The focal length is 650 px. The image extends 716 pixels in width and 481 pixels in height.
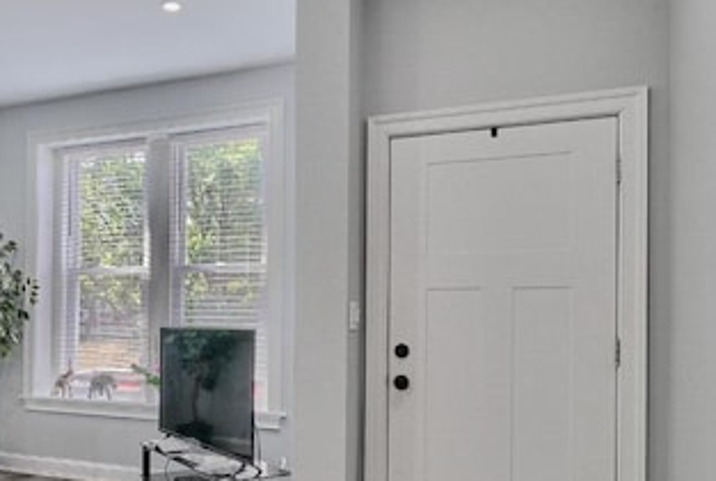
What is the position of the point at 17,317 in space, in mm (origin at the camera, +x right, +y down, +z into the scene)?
(-2248, 492, 3905)

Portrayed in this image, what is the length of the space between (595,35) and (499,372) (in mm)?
1270

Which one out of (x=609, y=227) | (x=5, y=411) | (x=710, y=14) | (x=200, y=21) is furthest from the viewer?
(x=5, y=411)

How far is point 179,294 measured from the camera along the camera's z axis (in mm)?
3947

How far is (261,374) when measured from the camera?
147 inches

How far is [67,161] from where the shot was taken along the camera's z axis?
4301 millimetres

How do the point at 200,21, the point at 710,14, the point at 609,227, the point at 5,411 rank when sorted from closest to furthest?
the point at 710,14, the point at 609,227, the point at 200,21, the point at 5,411

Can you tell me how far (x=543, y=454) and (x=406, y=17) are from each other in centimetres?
179

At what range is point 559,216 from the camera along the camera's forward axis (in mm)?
2638

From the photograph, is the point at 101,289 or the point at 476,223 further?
the point at 101,289

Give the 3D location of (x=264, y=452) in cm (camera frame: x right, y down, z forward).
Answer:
(-54, 123, 361)

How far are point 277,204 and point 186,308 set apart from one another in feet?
2.84

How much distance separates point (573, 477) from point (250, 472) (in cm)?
124

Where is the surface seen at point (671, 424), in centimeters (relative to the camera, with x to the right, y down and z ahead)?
(102, 64, 241)

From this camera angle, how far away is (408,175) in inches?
108

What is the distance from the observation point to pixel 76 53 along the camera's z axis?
357 cm

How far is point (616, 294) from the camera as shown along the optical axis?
257cm

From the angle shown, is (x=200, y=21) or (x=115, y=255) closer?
(x=200, y=21)

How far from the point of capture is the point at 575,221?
8.62 ft

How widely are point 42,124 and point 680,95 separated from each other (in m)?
3.67

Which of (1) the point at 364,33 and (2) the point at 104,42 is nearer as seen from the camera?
(1) the point at 364,33

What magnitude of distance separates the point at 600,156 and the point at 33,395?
3.61 meters

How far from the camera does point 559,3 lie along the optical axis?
276 centimetres
